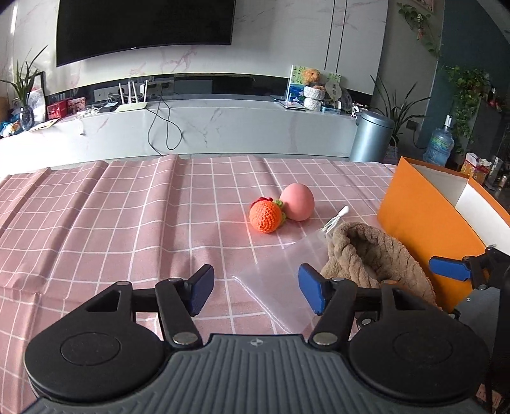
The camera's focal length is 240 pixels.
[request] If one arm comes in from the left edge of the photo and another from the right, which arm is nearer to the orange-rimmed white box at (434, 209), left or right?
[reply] right
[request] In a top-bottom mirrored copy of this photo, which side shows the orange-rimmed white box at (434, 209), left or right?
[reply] right
